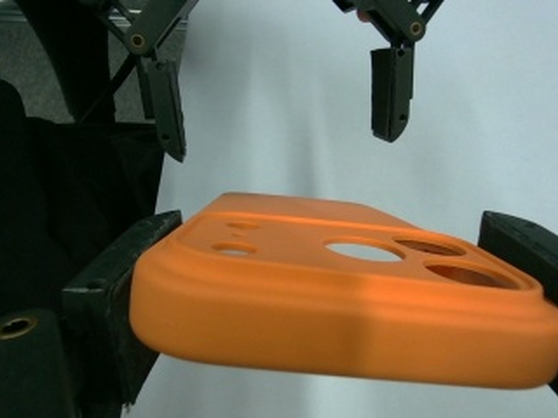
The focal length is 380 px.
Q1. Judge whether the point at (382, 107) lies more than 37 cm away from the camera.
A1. no

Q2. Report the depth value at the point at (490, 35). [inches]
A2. roughly 15 in

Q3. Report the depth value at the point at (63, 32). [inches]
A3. roughly 16 in

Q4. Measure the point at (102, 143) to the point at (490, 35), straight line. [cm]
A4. roughly 41 cm

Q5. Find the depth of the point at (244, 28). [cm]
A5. roughly 36 cm

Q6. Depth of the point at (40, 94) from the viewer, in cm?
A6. roughly 110 cm

